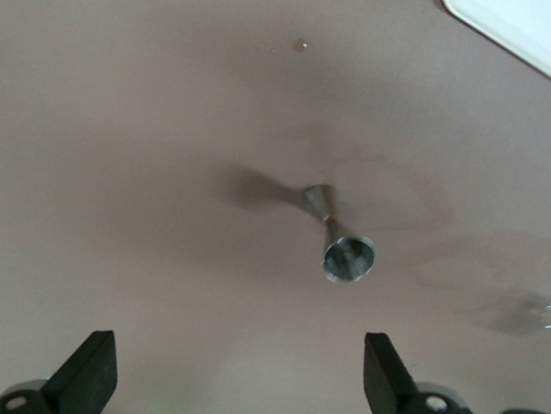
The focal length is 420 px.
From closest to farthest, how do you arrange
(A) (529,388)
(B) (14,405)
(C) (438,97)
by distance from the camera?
(B) (14,405) → (C) (438,97) → (A) (529,388)

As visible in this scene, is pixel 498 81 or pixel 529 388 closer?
pixel 498 81

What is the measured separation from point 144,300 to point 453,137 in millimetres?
401

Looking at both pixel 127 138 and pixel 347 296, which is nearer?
pixel 127 138

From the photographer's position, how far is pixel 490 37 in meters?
0.415

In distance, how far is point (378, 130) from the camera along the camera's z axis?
446 millimetres

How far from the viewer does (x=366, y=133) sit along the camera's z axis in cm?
44.6

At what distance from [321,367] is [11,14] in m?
0.559

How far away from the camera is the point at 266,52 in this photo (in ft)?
1.267

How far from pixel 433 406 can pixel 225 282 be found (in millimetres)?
420

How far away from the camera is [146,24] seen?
1.168ft

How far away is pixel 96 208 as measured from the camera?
1.417 ft

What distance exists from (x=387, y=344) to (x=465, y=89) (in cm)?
37.9

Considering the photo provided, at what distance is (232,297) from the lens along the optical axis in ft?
1.721

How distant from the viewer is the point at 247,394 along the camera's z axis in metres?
0.620

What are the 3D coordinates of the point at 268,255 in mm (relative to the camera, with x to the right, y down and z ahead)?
(-8, 57, 502)

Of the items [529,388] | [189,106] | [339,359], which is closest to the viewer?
[189,106]

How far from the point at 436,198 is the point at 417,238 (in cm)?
5.8

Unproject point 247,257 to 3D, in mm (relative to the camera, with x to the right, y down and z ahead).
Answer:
(-33, 59, 498)

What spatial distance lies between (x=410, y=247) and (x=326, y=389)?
0.268 metres

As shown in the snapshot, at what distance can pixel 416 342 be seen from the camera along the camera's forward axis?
24.79 inches

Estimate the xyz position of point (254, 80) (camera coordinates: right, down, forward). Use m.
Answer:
(-0.020, -0.120, 0.397)

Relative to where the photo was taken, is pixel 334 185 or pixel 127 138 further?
pixel 334 185
